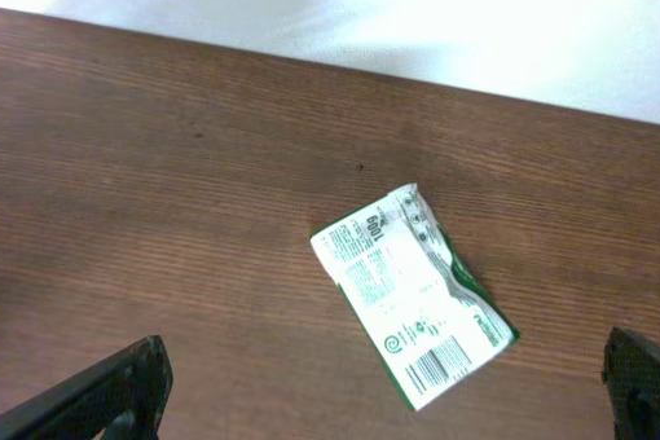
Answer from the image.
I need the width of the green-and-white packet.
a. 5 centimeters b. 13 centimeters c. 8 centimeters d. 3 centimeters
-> a. 5 centimeters
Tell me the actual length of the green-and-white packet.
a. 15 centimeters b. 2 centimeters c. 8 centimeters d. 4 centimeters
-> c. 8 centimeters
